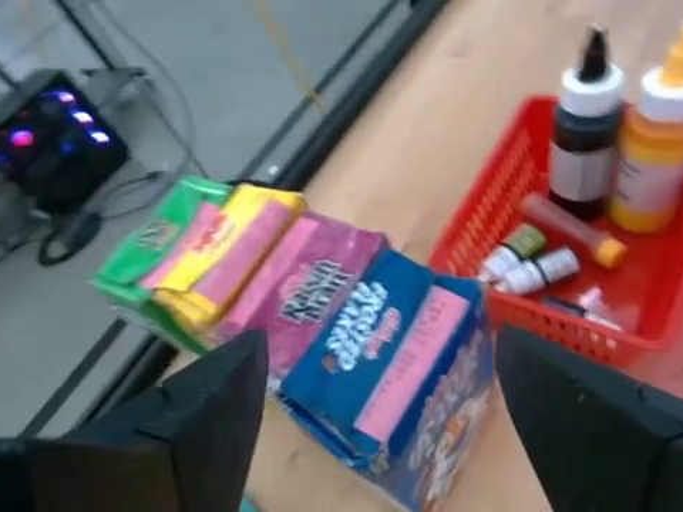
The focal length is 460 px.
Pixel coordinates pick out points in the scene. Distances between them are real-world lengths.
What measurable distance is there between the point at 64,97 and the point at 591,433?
8.154 feet

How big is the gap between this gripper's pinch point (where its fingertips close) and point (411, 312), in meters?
0.047

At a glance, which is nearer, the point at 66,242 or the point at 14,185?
the point at 66,242

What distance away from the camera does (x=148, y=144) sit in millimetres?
2343

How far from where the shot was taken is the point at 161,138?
7.650 ft

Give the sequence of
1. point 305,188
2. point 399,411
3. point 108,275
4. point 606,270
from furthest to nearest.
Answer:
point 305,188 > point 606,270 > point 108,275 > point 399,411

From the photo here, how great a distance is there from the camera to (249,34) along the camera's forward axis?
2.780 metres

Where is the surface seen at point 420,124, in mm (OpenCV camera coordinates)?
(69, -115, 404)

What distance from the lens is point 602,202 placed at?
278mm

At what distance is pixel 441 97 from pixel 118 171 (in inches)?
87.99

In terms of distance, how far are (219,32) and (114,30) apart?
1224 mm

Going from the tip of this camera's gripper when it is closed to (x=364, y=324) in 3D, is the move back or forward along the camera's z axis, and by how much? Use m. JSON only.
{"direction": "forward", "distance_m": 0.045}

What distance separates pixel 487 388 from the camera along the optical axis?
8.09 inches

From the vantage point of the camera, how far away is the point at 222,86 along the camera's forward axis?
2.477 meters

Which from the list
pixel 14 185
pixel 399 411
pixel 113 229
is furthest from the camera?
pixel 14 185

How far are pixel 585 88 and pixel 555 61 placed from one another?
0.200m

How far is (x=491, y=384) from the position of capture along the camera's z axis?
0.681 ft

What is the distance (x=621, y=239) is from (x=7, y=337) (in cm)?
210.7

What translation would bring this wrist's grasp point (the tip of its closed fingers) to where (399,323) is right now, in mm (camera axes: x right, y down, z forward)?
(10, 2, 44)

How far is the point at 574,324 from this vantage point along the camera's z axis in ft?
0.675

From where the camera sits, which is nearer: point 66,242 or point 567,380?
point 567,380

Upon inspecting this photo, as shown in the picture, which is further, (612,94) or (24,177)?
(24,177)

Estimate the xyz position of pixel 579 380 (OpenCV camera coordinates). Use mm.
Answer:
(39, 20, 75)

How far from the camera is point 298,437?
268 mm

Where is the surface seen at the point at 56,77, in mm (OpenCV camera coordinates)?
(-1264, -791, 2017)

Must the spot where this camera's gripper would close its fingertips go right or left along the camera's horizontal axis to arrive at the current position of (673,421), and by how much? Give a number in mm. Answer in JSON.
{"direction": "right", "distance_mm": 36}

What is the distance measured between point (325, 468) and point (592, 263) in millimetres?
195
